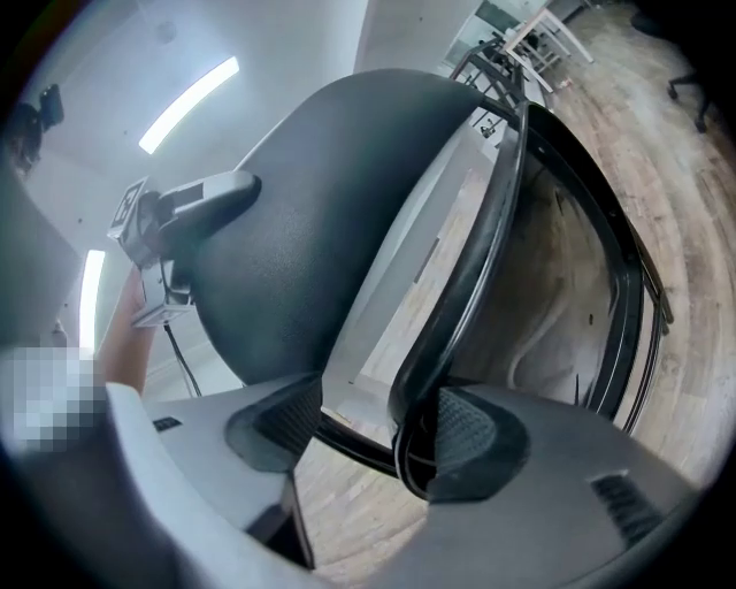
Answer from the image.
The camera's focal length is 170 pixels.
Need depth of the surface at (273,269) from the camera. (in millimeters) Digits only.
153
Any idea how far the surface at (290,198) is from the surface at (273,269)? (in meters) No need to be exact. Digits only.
0.07
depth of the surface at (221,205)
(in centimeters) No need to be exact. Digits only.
12
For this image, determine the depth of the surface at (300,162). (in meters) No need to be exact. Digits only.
0.15
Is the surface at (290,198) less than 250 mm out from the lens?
Yes.
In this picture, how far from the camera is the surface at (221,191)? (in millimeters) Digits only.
110
